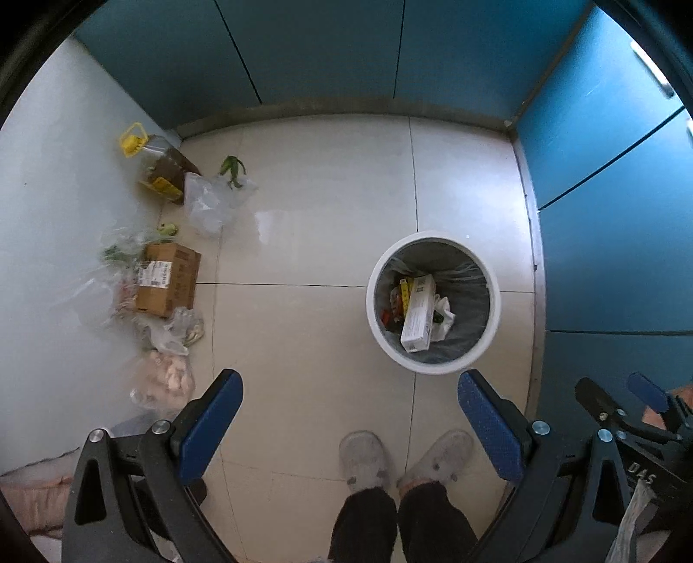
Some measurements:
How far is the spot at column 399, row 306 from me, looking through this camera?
0.576 metres

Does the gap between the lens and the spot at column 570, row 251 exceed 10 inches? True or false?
true

